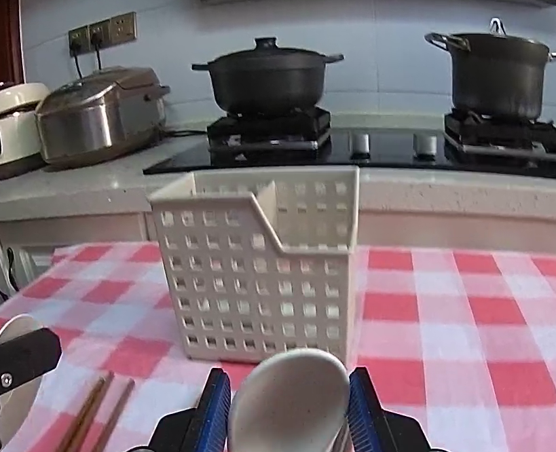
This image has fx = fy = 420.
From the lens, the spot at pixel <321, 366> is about 11.9 cm away.
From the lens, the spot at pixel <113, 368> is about 34.0 cm away.
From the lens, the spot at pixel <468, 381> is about 28.9 cm away.
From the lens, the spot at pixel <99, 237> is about 66.2 cm away.
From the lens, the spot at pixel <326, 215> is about 34.5 cm away.
